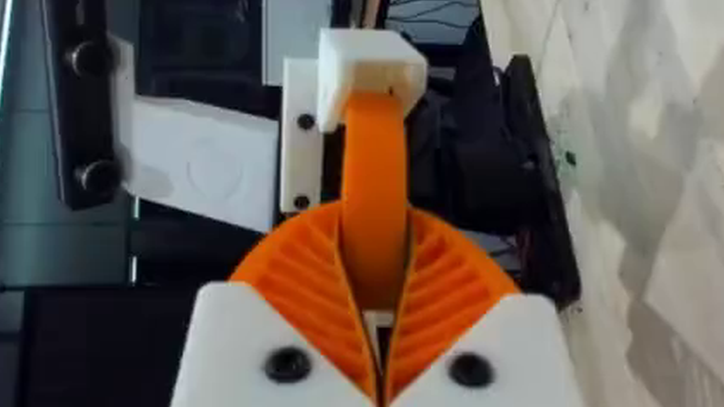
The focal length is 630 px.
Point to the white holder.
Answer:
(371, 73)

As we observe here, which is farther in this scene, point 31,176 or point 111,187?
point 31,176

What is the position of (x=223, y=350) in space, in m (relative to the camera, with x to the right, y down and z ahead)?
(-0.031, 0.033, 0.140)

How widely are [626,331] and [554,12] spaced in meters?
0.228

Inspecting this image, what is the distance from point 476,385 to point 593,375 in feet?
0.979

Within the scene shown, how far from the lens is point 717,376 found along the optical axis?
289mm

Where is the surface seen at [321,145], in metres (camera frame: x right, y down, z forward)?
(-0.019, -0.027, 0.290)

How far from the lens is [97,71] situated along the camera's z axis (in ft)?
1.019

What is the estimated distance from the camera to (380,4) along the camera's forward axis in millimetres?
1724

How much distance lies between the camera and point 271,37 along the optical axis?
216.5 centimetres

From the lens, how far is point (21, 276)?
9.911ft

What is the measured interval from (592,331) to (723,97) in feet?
0.580

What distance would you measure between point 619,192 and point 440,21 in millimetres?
1847

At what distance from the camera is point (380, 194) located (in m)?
0.183

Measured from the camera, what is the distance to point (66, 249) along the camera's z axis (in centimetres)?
308.1

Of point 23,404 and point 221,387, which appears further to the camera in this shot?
point 23,404

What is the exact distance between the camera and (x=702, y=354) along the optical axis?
0.300 metres

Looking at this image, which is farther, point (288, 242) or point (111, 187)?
point (111, 187)
